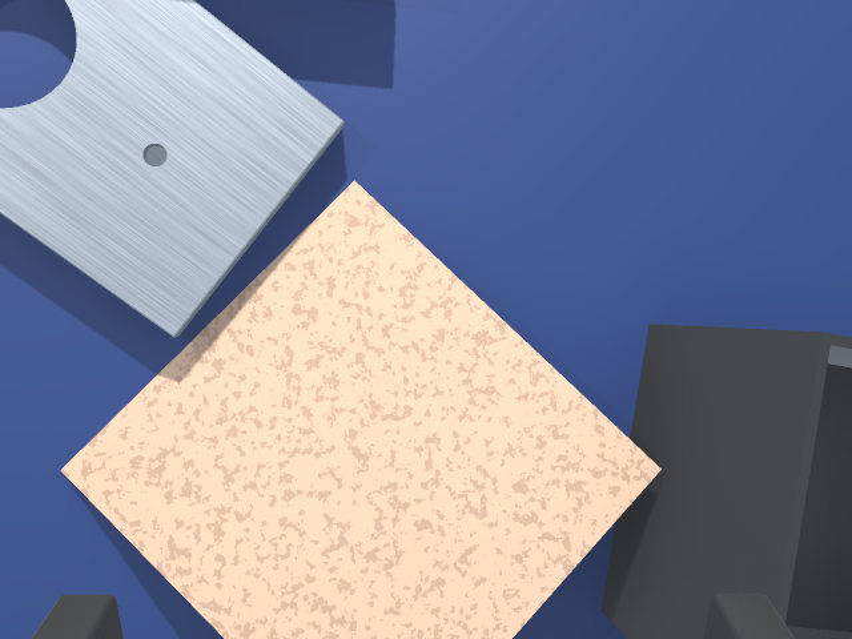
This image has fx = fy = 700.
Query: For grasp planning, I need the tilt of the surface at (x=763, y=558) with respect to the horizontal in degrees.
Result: 90 deg
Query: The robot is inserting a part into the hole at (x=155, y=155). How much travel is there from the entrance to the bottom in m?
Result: 0.004 meters
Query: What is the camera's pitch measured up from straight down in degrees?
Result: 10 deg
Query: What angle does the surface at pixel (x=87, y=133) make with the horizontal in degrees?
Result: 0 deg
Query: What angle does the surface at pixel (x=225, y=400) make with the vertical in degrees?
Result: 78 deg
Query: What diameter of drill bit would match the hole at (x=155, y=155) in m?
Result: 0.007 meters
